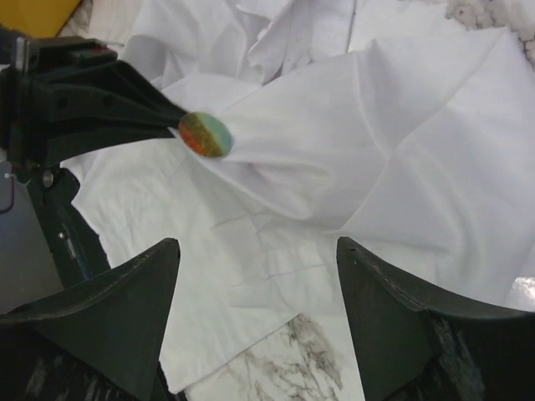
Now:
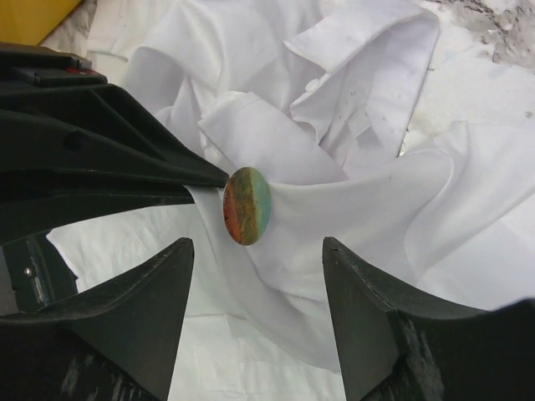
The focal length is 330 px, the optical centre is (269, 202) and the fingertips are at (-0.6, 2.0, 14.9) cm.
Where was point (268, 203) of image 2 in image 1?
[223, 130]
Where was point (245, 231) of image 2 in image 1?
[206, 148]
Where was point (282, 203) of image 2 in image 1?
[235, 127]
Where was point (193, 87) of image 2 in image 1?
[176, 59]
